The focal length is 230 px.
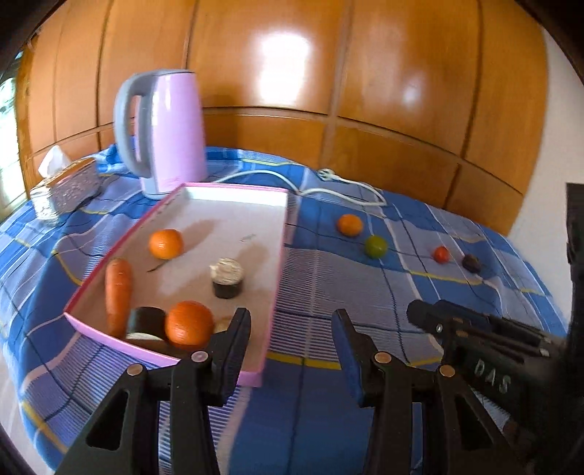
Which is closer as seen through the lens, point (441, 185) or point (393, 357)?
point (393, 357)

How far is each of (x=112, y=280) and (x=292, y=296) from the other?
0.181 m

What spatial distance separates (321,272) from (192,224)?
0.623 ft

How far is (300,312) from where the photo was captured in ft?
0.665

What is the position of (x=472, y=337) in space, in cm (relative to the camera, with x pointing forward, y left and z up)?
(6.9, -8.1, -3.7)

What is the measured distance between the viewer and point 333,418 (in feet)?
0.408

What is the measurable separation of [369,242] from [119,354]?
12.31 inches

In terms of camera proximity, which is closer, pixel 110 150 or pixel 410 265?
pixel 410 265

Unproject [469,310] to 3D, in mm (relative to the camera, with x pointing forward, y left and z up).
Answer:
(127, -138, -44)

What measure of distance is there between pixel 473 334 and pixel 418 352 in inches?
4.82

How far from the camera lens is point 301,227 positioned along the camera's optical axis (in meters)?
0.329

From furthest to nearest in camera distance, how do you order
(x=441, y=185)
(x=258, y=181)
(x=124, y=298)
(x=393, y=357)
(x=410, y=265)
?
(x=441, y=185), (x=258, y=181), (x=410, y=265), (x=124, y=298), (x=393, y=357)

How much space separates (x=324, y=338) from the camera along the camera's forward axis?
0.598 ft

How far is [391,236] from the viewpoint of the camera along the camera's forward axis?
355 millimetres

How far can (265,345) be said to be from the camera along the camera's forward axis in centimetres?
13.8

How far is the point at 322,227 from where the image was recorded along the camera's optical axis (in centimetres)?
34.0

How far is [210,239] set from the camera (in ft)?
0.898

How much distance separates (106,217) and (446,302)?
1.643 feet

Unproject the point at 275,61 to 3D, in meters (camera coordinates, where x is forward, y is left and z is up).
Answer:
(0.379, 0.034, 0.448)

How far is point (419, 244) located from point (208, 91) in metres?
0.591

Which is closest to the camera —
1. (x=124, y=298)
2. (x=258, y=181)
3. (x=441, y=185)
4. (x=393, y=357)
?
(x=393, y=357)

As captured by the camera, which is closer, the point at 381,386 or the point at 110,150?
the point at 381,386

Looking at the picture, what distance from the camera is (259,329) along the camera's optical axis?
0.592ft
